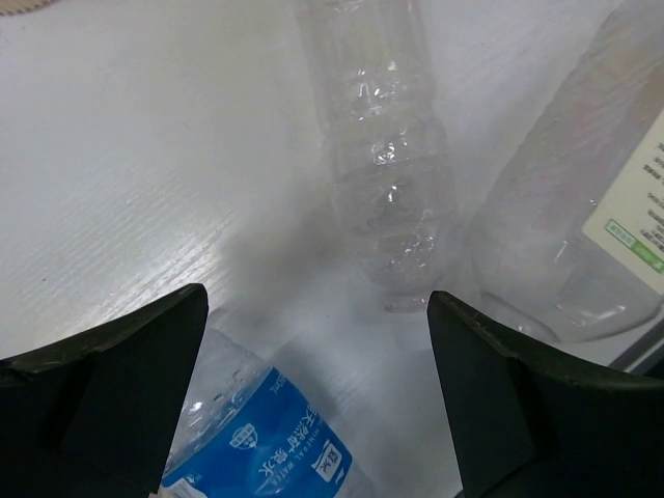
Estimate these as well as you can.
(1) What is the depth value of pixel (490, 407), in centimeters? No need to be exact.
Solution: about 9 centimeters
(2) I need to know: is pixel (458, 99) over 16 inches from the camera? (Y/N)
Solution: N
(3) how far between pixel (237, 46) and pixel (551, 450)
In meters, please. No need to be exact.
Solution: about 0.24 meters
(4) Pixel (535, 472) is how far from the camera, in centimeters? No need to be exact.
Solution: about 7 centimeters
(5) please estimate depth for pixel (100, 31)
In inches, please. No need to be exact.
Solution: about 9 inches
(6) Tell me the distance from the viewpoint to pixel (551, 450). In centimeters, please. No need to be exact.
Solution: about 7 centimeters
